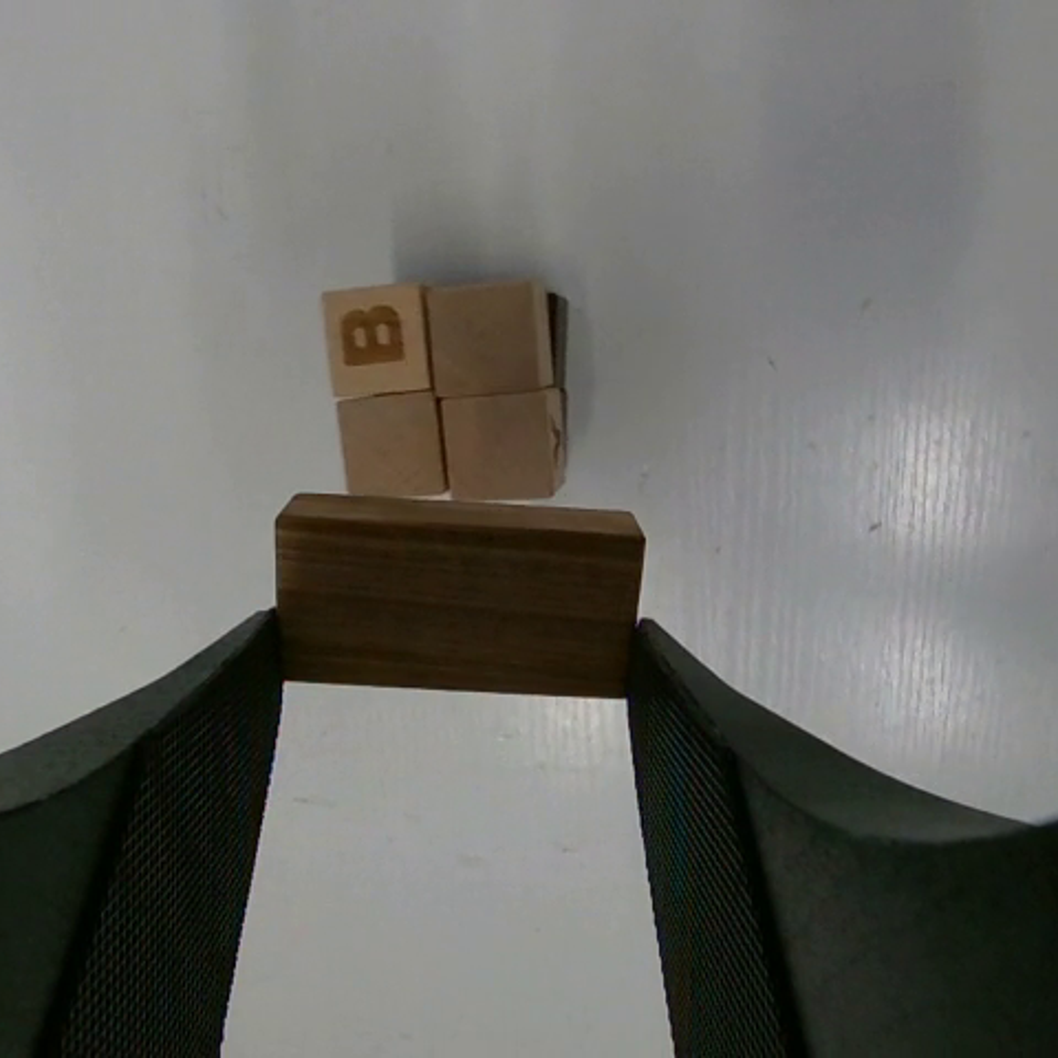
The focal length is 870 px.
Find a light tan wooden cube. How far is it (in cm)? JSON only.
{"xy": [393, 450], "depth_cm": 25.0}
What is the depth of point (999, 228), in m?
0.257
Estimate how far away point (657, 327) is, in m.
0.284
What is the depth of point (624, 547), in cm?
14.0
